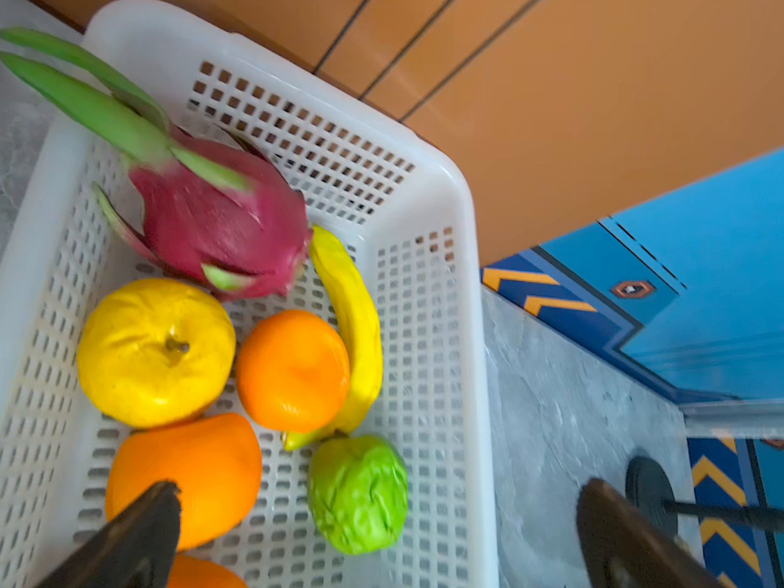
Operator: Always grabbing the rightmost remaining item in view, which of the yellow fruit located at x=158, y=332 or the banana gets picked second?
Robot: the yellow fruit
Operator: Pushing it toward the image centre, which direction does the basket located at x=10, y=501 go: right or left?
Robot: right
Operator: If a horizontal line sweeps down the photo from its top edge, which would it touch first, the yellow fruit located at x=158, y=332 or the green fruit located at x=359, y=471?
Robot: the yellow fruit
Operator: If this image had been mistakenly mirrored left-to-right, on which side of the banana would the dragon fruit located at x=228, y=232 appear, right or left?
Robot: right
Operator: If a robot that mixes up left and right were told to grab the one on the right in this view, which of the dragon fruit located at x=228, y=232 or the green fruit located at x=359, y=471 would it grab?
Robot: the dragon fruit
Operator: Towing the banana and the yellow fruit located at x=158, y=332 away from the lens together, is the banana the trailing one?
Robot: no
